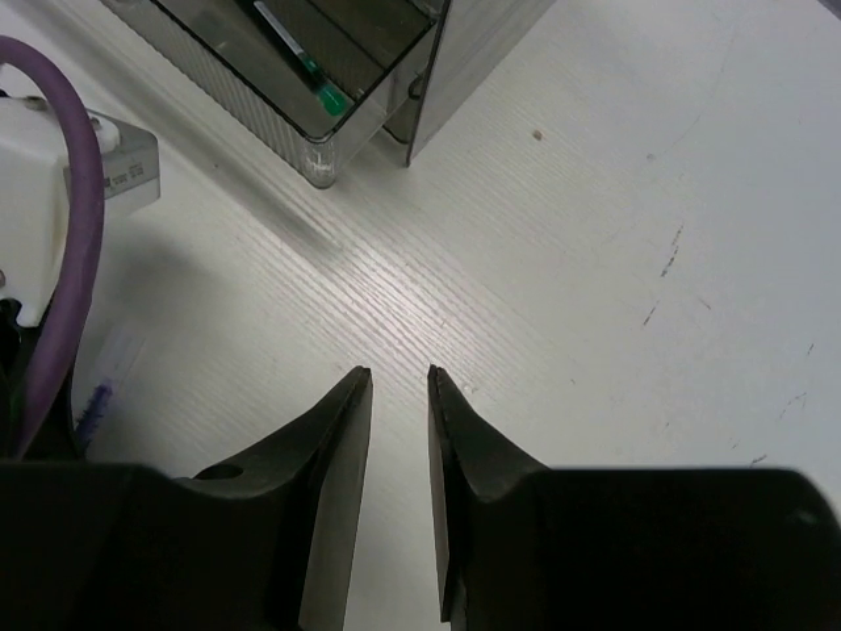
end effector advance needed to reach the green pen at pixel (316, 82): 21 cm
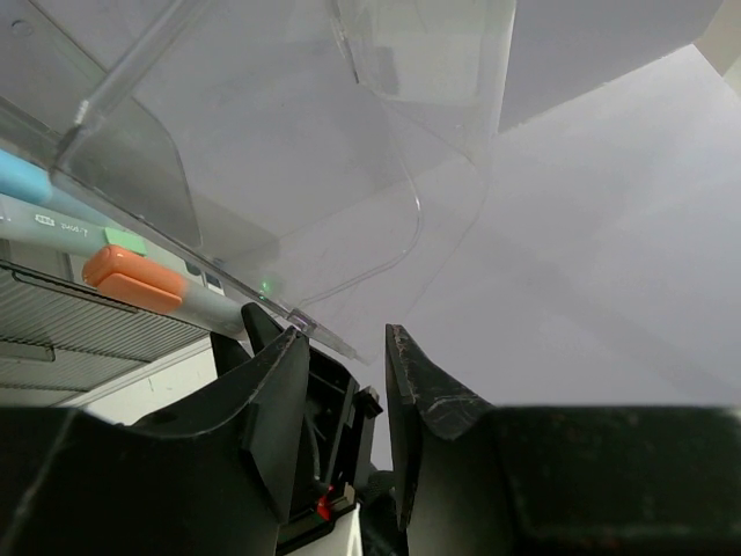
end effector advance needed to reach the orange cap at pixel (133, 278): 6 cm
